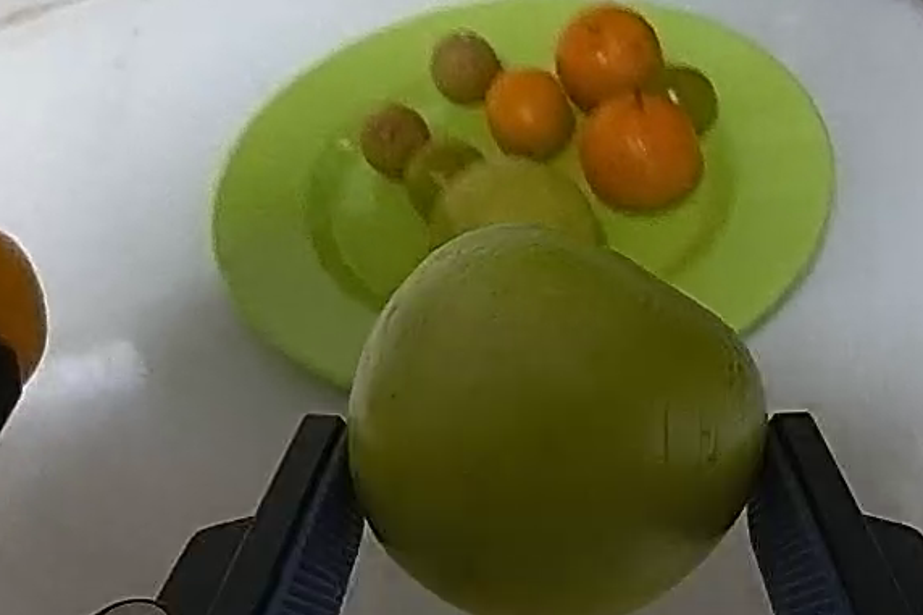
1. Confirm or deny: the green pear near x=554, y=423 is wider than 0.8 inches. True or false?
True.
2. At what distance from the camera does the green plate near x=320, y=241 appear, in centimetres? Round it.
34
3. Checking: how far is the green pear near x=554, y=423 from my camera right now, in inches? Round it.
4
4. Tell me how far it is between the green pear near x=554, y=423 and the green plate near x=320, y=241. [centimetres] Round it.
26
